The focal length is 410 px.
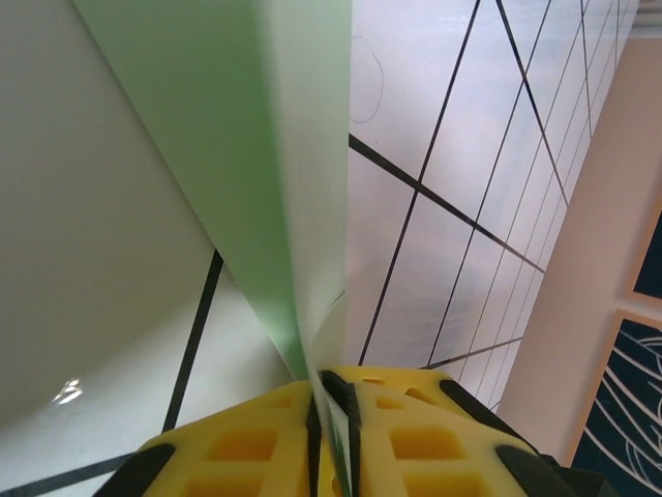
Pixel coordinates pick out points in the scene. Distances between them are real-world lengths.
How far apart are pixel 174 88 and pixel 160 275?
4.1 centimetres

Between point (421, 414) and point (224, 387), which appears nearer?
point (421, 414)

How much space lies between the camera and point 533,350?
65.0 cm

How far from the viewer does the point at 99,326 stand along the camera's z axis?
8.6 centimetres

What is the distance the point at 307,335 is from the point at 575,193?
0.655 meters

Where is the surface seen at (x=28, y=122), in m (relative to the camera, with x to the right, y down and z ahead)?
(-0.050, -0.021, 0.067)

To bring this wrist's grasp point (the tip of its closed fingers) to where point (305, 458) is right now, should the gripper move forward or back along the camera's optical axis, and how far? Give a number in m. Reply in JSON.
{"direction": "back", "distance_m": 0.029}

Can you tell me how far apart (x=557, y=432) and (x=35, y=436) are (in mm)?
722

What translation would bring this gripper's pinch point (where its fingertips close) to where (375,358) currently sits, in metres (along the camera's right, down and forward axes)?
(0.022, 0.020, 0.111)

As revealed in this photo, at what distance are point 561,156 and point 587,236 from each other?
26.0cm

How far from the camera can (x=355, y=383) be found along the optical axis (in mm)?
90

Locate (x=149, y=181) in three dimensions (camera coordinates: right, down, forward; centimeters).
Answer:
(-3.8, -1.5, 8.6)

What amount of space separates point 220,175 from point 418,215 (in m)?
0.121

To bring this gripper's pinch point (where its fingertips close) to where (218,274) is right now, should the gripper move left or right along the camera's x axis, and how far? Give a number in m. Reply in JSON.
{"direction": "left", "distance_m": 0.031}

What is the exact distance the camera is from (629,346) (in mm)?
594

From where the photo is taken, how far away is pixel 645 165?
610 millimetres

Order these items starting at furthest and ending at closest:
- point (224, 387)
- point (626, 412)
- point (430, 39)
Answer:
1. point (626, 412)
2. point (430, 39)
3. point (224, 387)

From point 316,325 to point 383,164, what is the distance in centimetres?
6.6

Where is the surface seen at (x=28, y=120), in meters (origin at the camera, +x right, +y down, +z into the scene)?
(-0.050, -0.021, 0.067)

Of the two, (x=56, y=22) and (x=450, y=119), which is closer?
(x=56, y=22)

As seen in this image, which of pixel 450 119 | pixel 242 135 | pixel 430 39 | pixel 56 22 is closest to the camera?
pixel 56 22

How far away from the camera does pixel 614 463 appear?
588 millimetres

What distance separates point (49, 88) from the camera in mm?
68

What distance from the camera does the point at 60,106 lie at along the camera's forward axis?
7.0 cm

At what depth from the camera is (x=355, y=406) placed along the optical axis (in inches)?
3.14

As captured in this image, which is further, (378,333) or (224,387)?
(378,333)

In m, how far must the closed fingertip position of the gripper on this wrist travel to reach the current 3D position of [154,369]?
0.045
